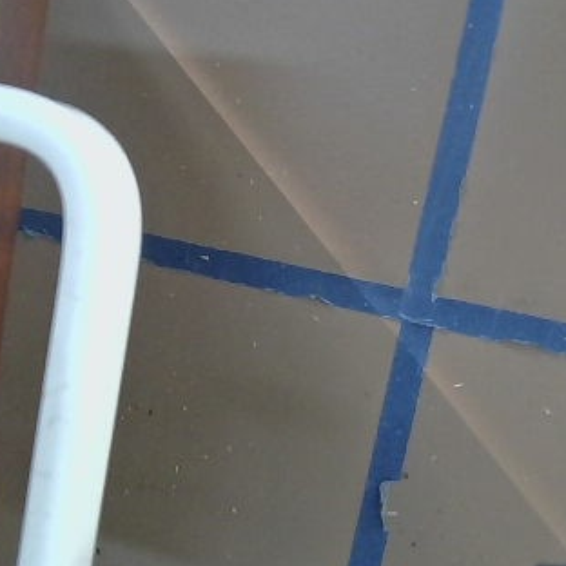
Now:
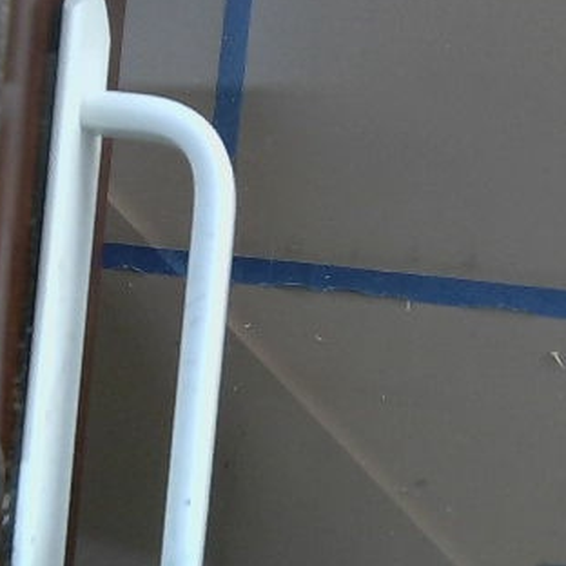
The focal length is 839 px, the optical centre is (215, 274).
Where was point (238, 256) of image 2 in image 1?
[454, 300]
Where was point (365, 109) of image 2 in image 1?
out of view
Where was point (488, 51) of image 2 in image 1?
out of view
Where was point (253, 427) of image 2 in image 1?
[452, 505]
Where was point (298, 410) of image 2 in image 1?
[511, 493]
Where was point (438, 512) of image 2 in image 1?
out of view
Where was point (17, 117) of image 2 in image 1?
moved
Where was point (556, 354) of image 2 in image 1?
out of view
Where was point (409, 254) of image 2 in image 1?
out of view
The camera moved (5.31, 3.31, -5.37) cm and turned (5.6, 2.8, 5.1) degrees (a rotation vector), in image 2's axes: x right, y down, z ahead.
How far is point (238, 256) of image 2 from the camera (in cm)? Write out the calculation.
Match in image 1: (454, 300)
Lens distortion: small
Corrected for the turn = (454, 300) rotated by (-5.6, -2.8, -5.1) degrees = (417, 362)
Shift in x = 417 - 238 = 179 px
Pixels from centre = 417 - 215 = 202 px
Depth = (focal length * move right - pixels from centre * move ahead) / shift = (839 * 5.31 - 202 * (-5.37)) / 179 = (4455.09 - (-1084.74)) / 179 = 5539.83 / 179 = 30.9 cm
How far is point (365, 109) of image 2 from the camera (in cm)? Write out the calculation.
Match in image 1: out of view, so can't triangulate
Depth: about 30.0 cm
